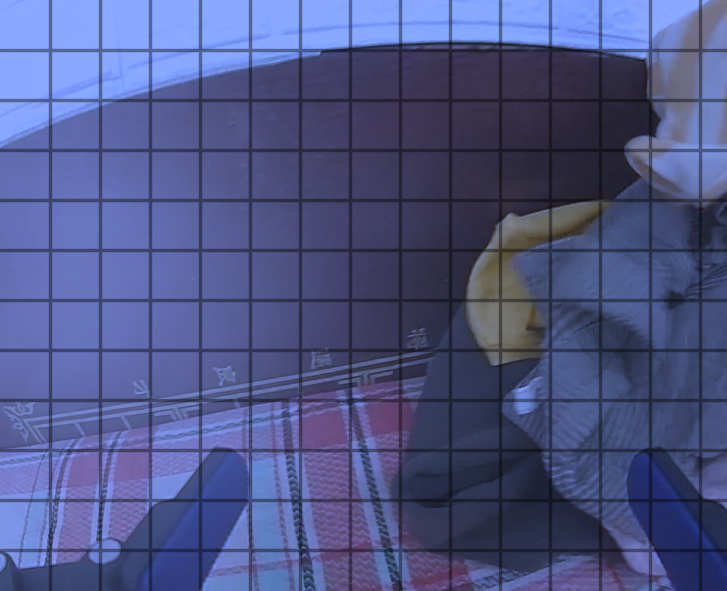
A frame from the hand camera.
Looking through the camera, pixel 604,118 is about twenty-six centimetres away.
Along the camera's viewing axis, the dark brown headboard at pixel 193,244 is twenty-six centimetres out.
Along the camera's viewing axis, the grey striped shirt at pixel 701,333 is twenty centimetres out.
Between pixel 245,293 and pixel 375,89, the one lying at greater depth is pixel 245,293.
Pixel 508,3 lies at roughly twenty-four centimetres from the camera.
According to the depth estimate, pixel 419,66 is twenty-three centimetres from the camera.
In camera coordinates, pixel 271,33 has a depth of twenty-three centimetres.
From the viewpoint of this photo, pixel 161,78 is twenty-three centimetres away.
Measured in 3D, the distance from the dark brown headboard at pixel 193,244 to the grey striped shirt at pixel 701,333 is twenty-nine centimetres.
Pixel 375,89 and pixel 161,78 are thirteen centimetres apart.
